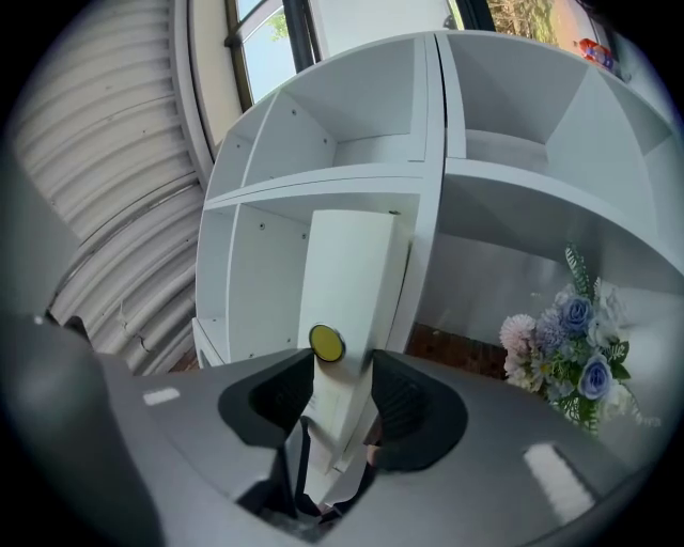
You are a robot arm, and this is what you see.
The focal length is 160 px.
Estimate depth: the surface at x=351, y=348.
9cm
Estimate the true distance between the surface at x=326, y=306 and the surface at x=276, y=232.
30cm
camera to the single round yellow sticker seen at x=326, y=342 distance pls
10cm
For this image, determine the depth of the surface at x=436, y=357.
64cm
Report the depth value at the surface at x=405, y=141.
33cm
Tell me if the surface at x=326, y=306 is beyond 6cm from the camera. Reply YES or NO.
YES
